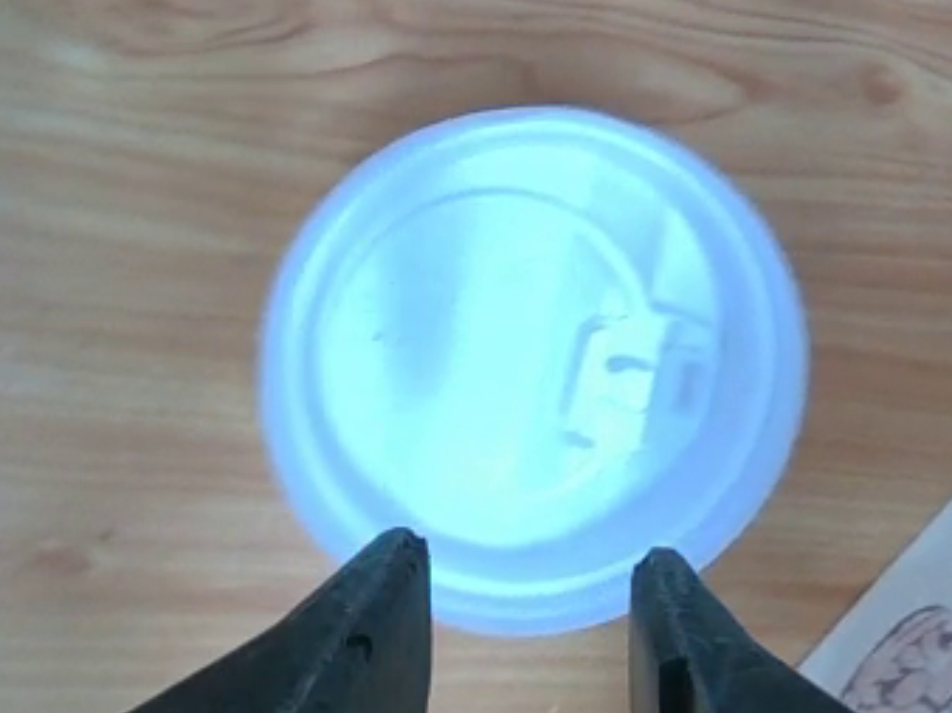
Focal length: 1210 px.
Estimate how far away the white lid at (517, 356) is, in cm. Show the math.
Actual size ≈ 9.3 cm
Opposite edges: (303, 232), (763, 499)
Size in the image = √((763 - 303)² + (499 - 232)²) = 532 px
Distance = focal length · actual size / size in the image = 1210 · 9.3 / 532 = 21.2 cm
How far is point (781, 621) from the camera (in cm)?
27.4
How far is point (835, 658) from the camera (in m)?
0.272
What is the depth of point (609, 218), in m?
0.212
